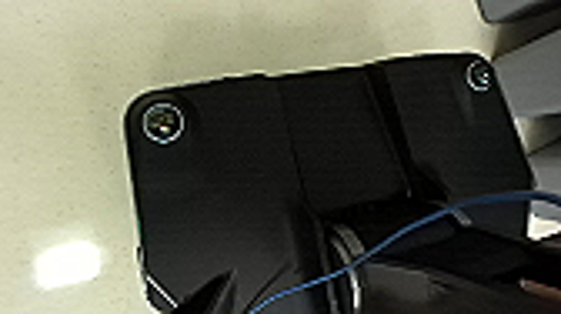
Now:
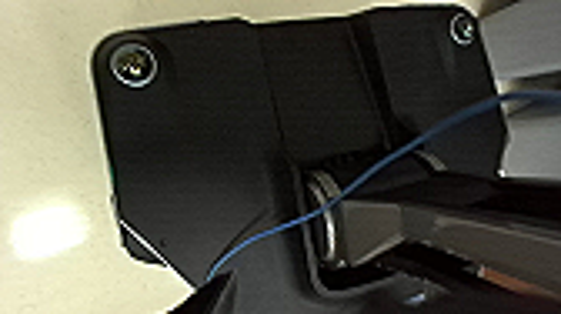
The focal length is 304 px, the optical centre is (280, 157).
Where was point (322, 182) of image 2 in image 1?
[345, 238]
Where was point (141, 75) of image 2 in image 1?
[169, 132]
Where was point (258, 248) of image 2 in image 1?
[281, 303]
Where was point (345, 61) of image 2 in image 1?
[363, 110]
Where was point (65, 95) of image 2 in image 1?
[95, 142]
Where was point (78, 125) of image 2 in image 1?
[106, 170]
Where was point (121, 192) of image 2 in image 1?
[148, 245]
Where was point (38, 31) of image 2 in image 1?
[74, 85]
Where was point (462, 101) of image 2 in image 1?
[483, 147]
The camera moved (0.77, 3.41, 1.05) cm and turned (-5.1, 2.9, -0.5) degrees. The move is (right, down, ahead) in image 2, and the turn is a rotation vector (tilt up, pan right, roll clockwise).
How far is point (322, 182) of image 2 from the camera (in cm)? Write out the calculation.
Same point in image 1: (345, 238)
Lens distortion: small
With the camera's turn undone = (345, 238) rotated by (5.1, -2.9, 0.5) degrees = (327, 209)
Shift in y = 209 - 182 = 27 px
Pixels from centre = 209 - 157 = 52 px
Depth = (focal length * move down - pixels from centre * move ahead) / shift = (304 * 3.41 - 52 * 1.05) / 27 = (1036.64 - 54.6) / 27 = 982.04 / 27 = 36.4 cm
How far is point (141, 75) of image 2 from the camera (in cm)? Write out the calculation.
Same point in image 1: (169, 132)
Lens distortion: small
With the camera's turn undone = (169, 132) rotated by (5.1, -2.9, 0.5) degrees = (150, 103)
Shift in y = 103 - 75 = 28 px
Pixels from centre = 103 - 157 = -54 px
Depth = (focal length * move down - pixels from centre * move ahead) / shift = (304 * 3.41 - (-54) * 1.05) / 28 = (1036.64 - (-56.7)) / 28 = 1093.34 / 28 = 39.0 cm
